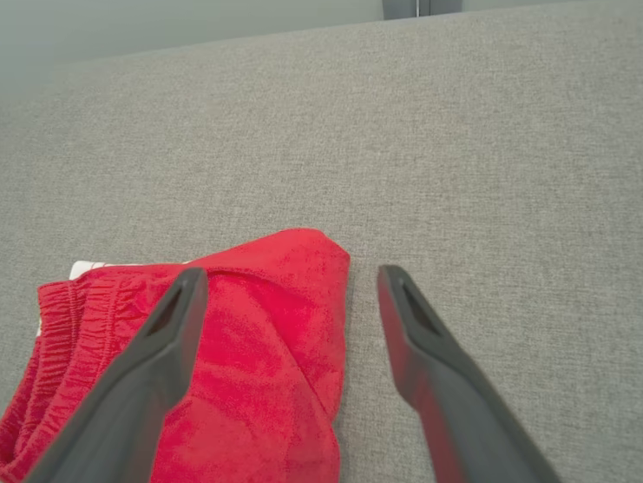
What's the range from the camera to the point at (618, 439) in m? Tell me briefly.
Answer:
Maybe 0.185 m.
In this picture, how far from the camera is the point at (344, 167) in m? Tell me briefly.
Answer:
About 0.276 m from the camera.
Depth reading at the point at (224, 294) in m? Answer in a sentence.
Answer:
I'd say 0.195 m.
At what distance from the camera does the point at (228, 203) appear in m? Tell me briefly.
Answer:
Somewhere near 0.279 m.
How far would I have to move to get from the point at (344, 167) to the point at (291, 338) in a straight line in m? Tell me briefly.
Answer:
Somewhere around 0.125 m.
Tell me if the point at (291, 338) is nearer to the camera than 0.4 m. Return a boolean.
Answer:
True
